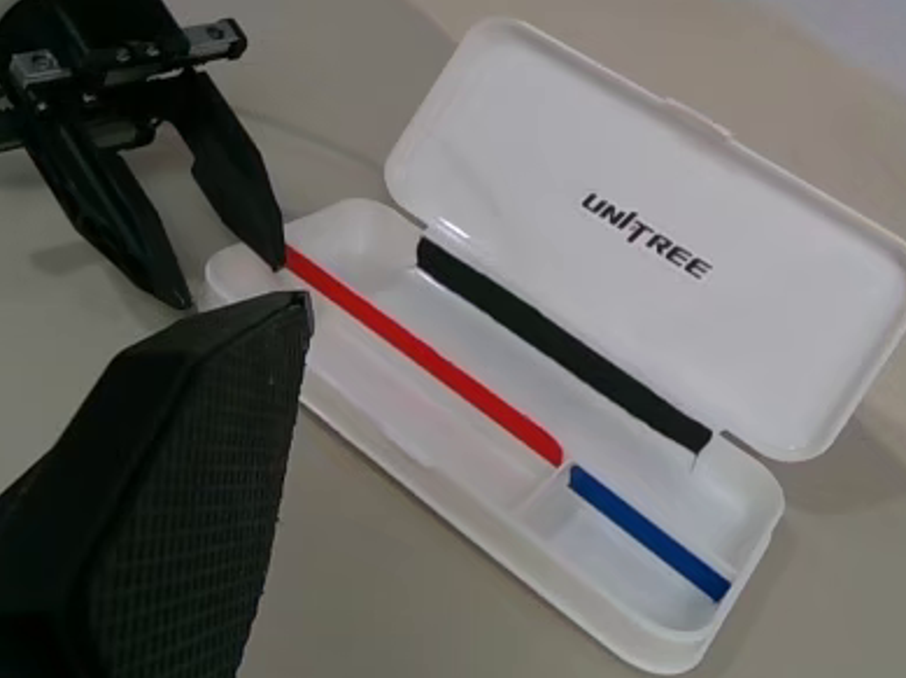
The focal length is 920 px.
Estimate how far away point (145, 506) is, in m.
0.063
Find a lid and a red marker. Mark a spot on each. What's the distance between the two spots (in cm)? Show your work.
Lid: pixel (727, 283), depth: about 33.1 cm
Red marker: pixel (296, 264), depth: about 33.6 cm
Difference across the image: about 15.7 cm
Depth difference = 33.6 - 33.1 = 0.5 cm
Straight-line distance = sqrt(difference across the image^2 + depth difference^2) = sqrt(15.7^2 + 0.5^2) = 15.7 cm
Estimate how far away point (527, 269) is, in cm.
35.0
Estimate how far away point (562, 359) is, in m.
0.340
